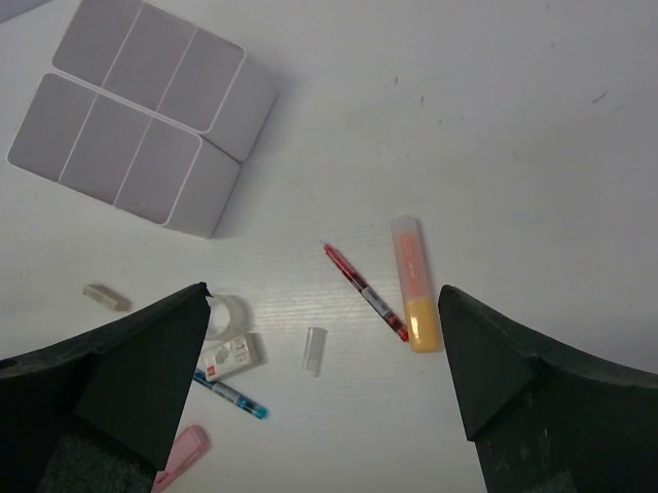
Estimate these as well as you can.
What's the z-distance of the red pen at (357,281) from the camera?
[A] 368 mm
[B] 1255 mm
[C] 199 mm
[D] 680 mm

[A] 368 mm

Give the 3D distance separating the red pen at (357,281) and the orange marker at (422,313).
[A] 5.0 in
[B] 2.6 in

[B] 2.6 in

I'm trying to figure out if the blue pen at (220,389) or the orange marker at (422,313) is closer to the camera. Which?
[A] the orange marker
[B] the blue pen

[A] the orange marker

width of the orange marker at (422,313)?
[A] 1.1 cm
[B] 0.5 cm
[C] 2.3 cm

[C] 2.3 cm

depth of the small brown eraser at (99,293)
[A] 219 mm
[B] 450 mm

[B] 450 mm

